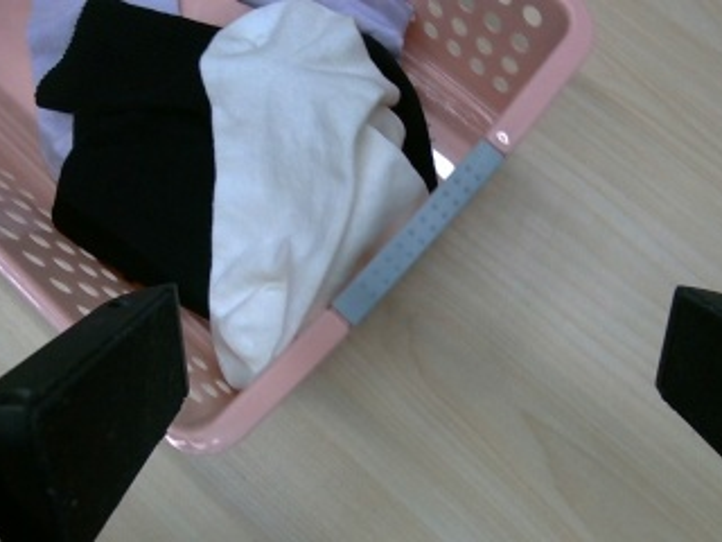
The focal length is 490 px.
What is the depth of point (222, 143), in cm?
20.6
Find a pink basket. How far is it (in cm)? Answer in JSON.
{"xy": [497, 50], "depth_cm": 22.2}
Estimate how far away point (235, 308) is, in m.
0.19
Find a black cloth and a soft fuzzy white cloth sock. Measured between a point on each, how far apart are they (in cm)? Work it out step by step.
Black cloth: at (138, 175), depth ≈ 22.3 cm
Soft fuzzy white cloth sock: at (321, 186), depth ≈ 19.0 cm
Gap in the image plane ≈ 8.8 cm
Depth gap = 22.3 − 19.0 = 3.3 cm
Straight-line distance = √(gap in the image plane² + depth gap²) = √(8.8² + 3.3²) = 9.4 cm
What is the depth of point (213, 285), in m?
0.19
